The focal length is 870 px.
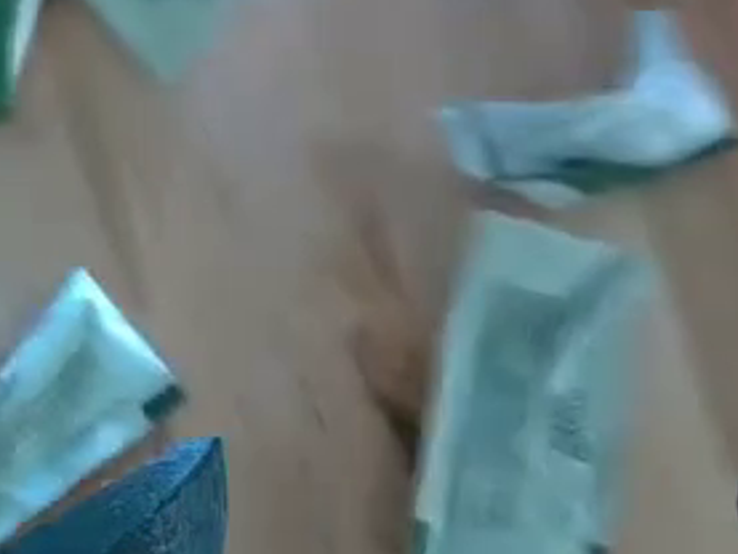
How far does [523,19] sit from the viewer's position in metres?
0.157

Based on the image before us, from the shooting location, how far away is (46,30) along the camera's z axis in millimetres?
166

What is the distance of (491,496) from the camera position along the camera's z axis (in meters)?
0.144

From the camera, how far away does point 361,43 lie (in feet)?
0.524

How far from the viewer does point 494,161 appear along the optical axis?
154 millimetres

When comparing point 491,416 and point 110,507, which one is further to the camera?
point 491,416

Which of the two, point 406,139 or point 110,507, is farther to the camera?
point 406,139

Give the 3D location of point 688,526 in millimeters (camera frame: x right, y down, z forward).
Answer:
(55, 43, 144)

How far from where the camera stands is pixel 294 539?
0.493 feet

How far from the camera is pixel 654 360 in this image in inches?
5.81

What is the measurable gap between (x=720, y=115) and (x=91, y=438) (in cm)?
12.3

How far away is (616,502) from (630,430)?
1.3 centimetres

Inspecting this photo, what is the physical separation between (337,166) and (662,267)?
2.37 inches

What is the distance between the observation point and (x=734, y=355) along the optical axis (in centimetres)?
14.6

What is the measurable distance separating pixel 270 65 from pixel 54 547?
0.106m

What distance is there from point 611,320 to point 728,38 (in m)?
0.055

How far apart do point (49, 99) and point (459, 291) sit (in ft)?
0.276

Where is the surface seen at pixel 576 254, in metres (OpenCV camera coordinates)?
(0.037, -0.004, 0.150)

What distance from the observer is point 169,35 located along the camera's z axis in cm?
16.3

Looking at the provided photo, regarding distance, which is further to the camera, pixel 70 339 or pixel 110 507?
pixel 70 339

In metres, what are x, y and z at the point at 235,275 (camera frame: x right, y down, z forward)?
(-0.024, 0.000, 0.157)
